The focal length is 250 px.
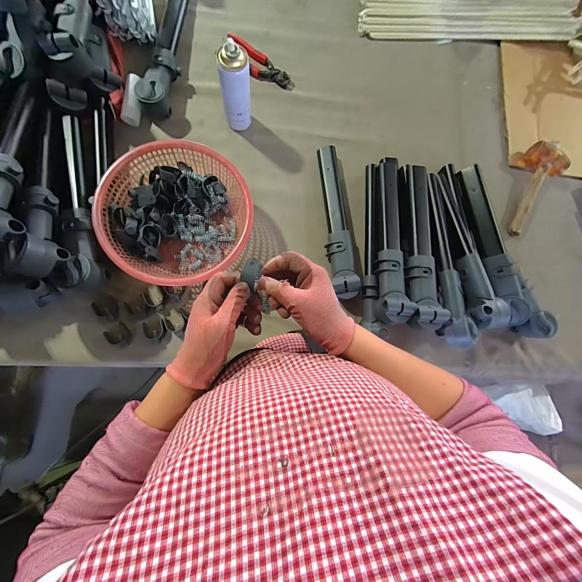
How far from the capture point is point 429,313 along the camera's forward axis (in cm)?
50.8

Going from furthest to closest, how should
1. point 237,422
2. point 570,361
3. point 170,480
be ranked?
1. point 570,361
2. point 237,422
3. point 170,480

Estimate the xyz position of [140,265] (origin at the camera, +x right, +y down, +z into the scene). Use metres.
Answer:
(-0.317, -0.054, 0.530)

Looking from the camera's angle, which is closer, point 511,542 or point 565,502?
point 511,542

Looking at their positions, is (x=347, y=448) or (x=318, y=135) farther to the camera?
(x=318, y=135)

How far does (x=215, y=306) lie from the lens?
303 mm

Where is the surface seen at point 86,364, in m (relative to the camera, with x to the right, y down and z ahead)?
(-0.435, 0.156, 0.534)

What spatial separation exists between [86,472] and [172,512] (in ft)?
0.566

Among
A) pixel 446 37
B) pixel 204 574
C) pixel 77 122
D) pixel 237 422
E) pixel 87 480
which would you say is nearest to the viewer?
pixel 204 574

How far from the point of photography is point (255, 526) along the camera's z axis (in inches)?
5.91

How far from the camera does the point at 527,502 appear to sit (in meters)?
0.147

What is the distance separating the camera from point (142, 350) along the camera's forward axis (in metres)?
0.546

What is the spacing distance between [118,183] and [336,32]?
2.374ft

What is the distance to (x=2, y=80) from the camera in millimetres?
480

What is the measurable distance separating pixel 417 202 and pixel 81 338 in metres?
0.808

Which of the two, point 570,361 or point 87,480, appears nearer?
point 87,480

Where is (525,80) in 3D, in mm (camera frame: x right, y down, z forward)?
(703, -631, 752)

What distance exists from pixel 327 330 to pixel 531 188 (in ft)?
2.604

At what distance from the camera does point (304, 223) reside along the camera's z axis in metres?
0.635

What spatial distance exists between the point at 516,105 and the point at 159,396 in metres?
1.124

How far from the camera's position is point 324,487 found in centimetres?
16.0

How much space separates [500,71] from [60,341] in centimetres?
135.7

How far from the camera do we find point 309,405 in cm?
20.4
